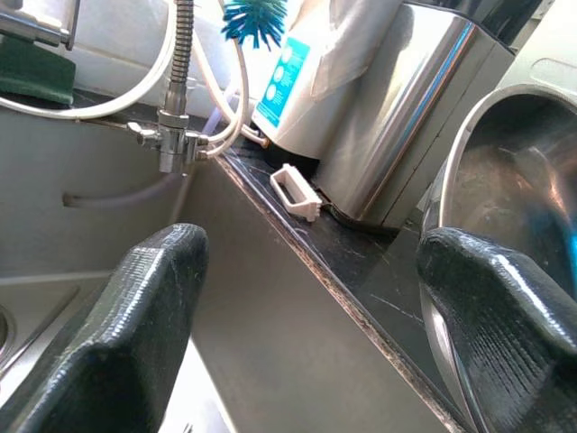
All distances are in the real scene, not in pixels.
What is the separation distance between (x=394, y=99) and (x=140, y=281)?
364 mm

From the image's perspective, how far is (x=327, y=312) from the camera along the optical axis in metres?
0.310

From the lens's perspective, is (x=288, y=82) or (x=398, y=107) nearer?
(x=398, y=107)

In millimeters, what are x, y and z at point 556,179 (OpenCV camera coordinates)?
(159, -22, 215)

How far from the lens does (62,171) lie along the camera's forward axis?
392mm

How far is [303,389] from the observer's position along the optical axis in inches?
13.00

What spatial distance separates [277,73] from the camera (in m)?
0.447

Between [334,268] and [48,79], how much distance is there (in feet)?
1.104

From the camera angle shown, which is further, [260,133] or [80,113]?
[260,133]

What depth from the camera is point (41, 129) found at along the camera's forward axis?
0.357m

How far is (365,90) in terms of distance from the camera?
0.399 meters

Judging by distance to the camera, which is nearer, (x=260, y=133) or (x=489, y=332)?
(x=489, y=332)

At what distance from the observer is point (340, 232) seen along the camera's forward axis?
1.296 ft

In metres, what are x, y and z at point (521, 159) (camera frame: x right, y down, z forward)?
(0.139, -0.034, 0.216)

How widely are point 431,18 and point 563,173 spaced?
0.221 meters

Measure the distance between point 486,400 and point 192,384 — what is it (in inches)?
16.63

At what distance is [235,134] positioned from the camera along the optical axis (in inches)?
14.74
